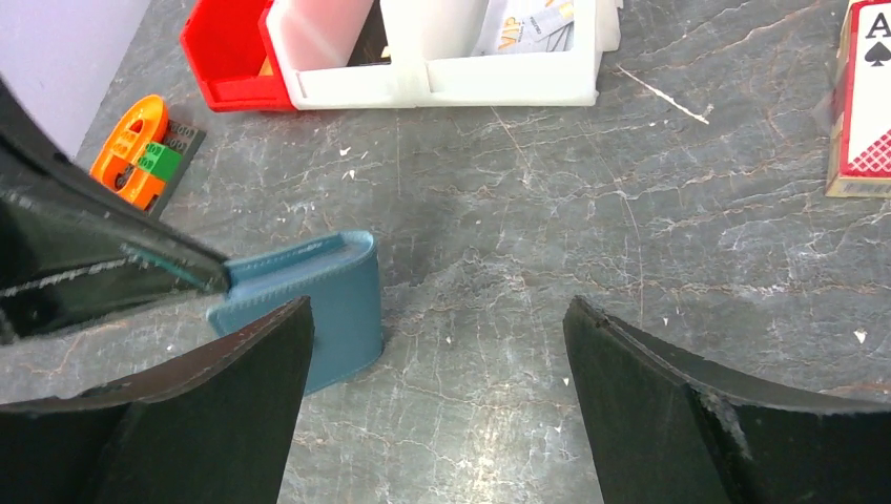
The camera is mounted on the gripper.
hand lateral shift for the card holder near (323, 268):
left: 53 mm
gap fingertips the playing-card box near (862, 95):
207 mm
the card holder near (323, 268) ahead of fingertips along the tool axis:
43 mm
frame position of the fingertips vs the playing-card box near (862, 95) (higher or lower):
lower
